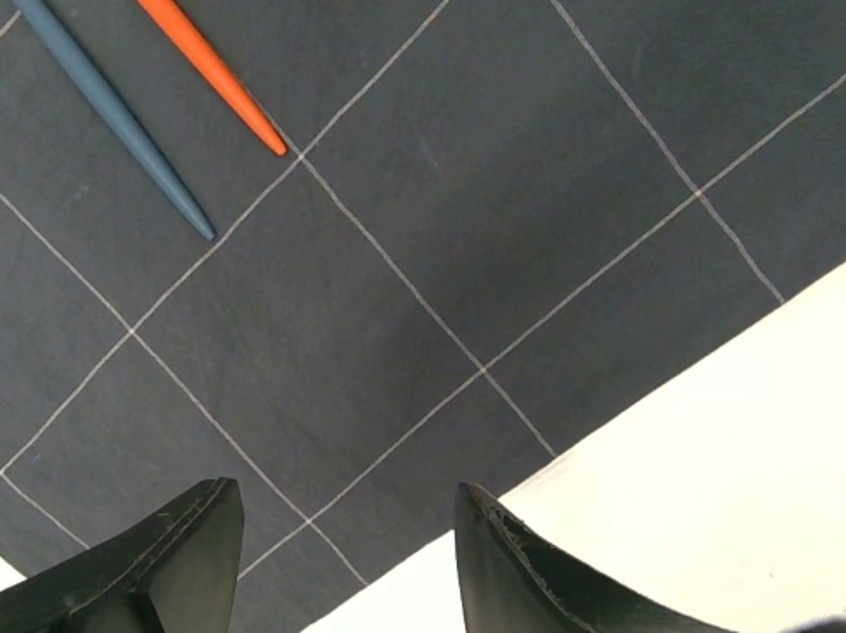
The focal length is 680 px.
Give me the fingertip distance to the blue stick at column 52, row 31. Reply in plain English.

The distance from the fingertips to the blue stick at column 52, row 31 is 18.5 centimetres.

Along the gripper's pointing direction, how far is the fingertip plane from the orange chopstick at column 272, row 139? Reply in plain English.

Ignoring sideways offset, the orange chopstick at column 272, row 139 is ahead of the fingertips along the approach axis by 12.9 centimetres.

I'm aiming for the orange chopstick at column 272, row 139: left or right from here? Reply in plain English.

With the gripper as reference, the orange chopstick at column 272, row 139 sits to the left.

